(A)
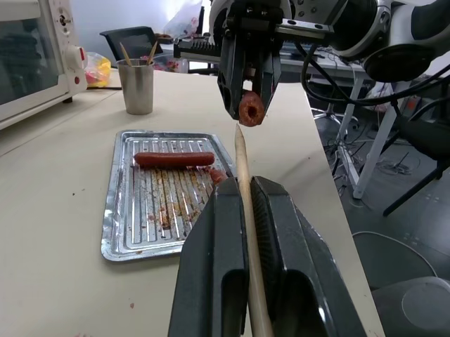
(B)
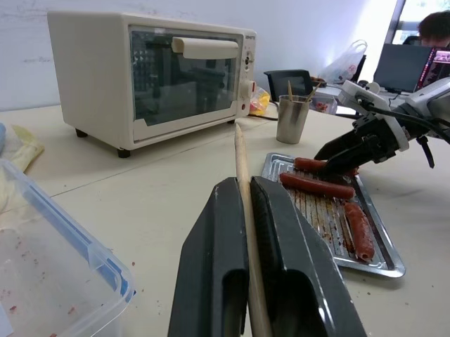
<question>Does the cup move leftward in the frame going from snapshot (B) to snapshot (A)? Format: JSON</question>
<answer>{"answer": "yes"}</answer>
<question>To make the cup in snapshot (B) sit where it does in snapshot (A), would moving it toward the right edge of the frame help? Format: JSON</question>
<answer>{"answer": "no"}</answer>
